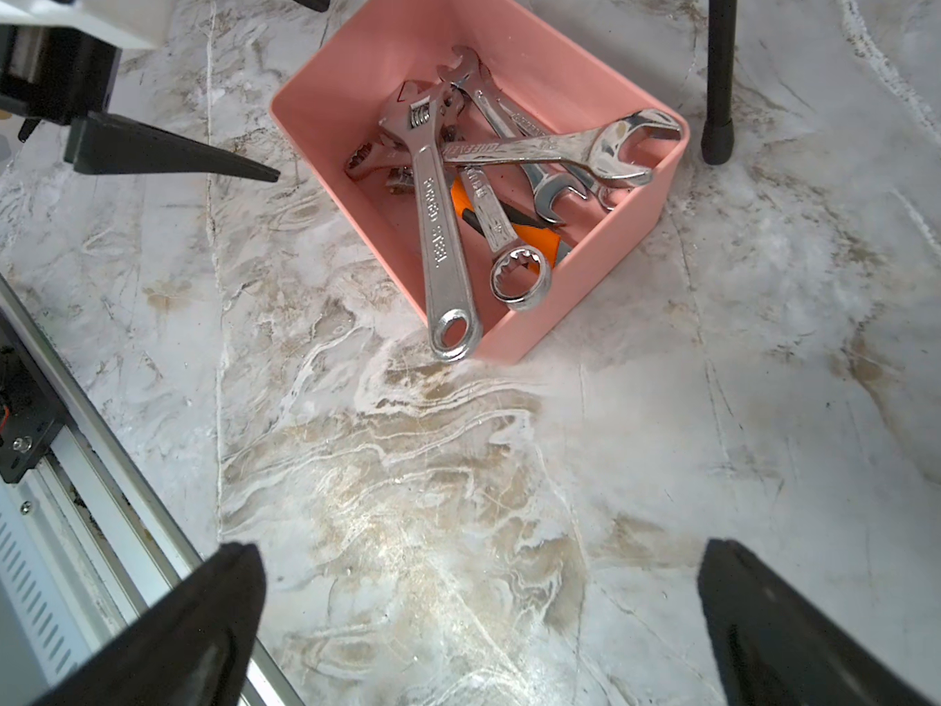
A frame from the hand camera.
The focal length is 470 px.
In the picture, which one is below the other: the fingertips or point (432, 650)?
Point (432, 650)

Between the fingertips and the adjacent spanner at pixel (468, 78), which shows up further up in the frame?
The adjacent spanner at pixel (468, 78)

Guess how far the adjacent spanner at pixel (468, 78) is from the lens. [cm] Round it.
36 cm

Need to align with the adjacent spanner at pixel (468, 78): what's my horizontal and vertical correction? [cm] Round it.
Left by 2 cm and up by 7 cm

